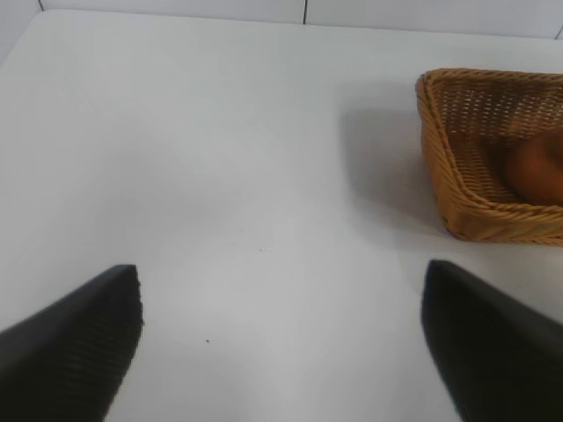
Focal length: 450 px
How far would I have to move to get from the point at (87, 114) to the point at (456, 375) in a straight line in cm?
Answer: I'd say 53 centimeters.
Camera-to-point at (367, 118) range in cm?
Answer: About 57 centimeters from the camera.
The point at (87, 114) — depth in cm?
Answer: 54 centimeters.
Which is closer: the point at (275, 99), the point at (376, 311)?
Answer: The point at (376, 311) is nearer the lens.
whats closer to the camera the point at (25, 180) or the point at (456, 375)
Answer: The point at (456, 375) is in front.
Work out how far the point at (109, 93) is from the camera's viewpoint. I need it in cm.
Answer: That's 56 centimeters.
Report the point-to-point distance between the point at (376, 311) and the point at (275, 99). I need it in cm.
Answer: My estimate is 30 centimeters.
